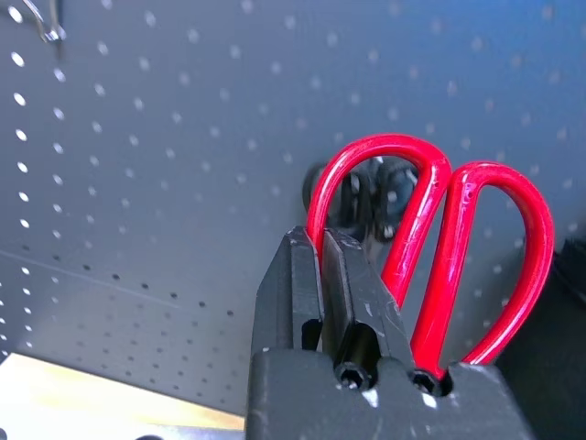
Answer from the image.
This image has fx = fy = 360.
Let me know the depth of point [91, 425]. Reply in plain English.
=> Point [91, 425] sits 32.3 cm from the camera.
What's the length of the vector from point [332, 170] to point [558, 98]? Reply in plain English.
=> Point [558, 98] lies at a distance from point [332, 170] of about 16.9 cm.
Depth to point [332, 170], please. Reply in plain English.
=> The depth of point [332, 170] is 11.6 cm.
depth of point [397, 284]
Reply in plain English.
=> The z-distance from the camera to point [397, 284] is 11.2 cm.
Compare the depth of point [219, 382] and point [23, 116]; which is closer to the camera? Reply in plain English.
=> Out of point [219, 382] and point [23, 116], closest to the camera is point [23, 116].
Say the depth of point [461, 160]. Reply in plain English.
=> From the viewpoint of this photo, point [461, 160] is 22.1 cm away.
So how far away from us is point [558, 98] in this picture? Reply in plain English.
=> The distance between the camera and point [558, 98] comes out to 20.0 cm.
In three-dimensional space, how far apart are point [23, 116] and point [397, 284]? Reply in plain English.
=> The distance from point [23, 116] to point [397, 284] is 24.8 cm.
